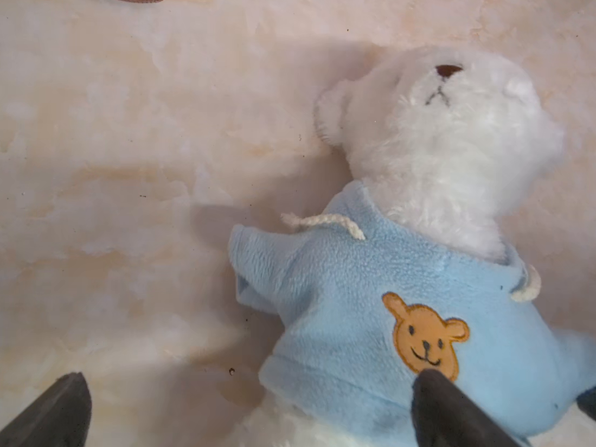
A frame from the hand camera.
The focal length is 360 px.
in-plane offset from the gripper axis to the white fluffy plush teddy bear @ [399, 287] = right: 7.2 cm, down: 2.7 cm
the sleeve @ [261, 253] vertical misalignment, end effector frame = down: 2.9 cm
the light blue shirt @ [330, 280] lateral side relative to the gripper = right
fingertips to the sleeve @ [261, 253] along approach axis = 9.7 cm
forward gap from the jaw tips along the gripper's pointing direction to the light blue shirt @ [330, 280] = 7.3 cm
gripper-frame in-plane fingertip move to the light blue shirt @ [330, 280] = right: 4.1 cm, down: 2.6 cm
